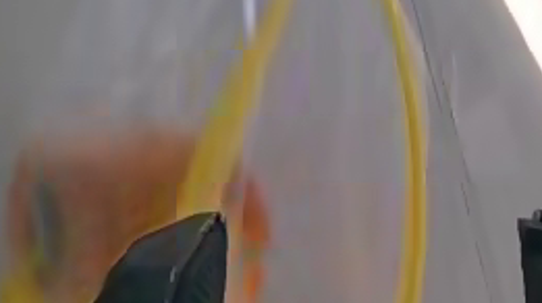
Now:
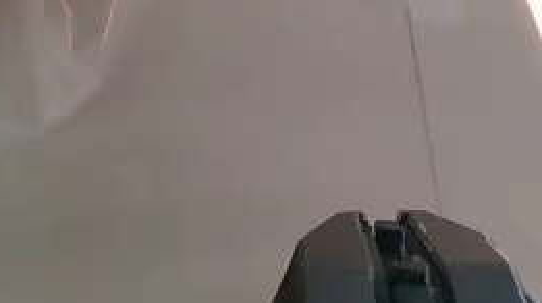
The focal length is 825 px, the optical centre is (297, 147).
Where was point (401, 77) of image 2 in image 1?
[464, 232]
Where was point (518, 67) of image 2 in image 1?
out of view
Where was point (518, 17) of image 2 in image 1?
out of view
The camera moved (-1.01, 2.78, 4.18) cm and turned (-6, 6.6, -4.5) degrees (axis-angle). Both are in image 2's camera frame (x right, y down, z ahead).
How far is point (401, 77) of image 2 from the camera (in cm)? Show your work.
Same point in image 1: (464, 232)
Lens distortion: small
Corrected for the turn = (464, 232) rotated by (6, -6.6, 4.5) degrees = (363, 153)
Disparity in y = 153 - 77 = 76 px
Pixels from centre = 153 - 147 = 6 px
Depth = (focal length * move down - pixels from centre * move ahead) / disparity = (825 * 2.78 - 6 * 4.18) / 76 = (2293.5 - 25.08) / 76 = 2268.42 / 76 = 29.8 cm
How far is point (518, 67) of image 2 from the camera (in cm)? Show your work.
Same point in image 1: out of view, so can't triangulate
Depth ~ 34.1 cm
